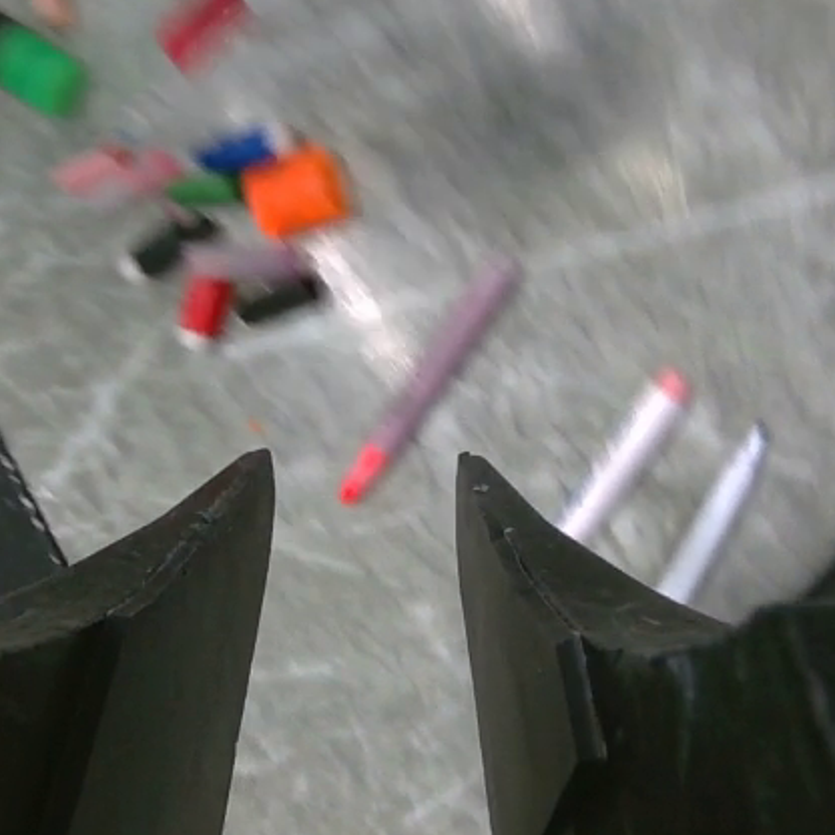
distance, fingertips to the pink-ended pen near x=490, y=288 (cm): 14
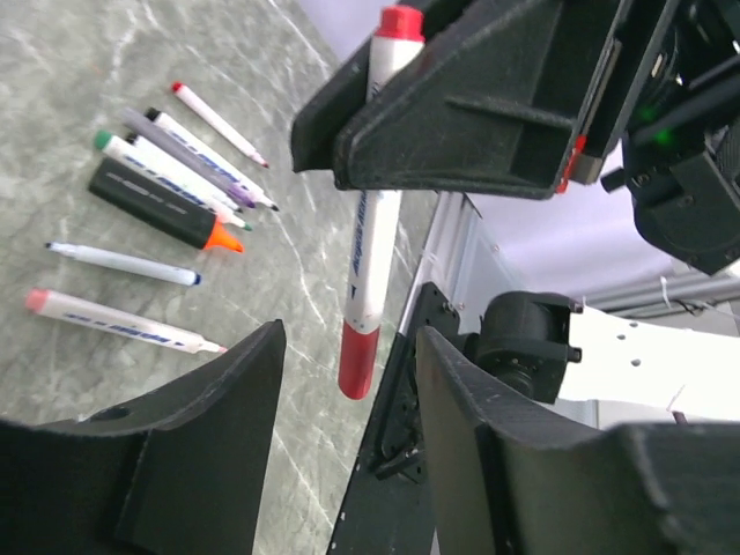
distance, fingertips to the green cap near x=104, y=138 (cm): 22
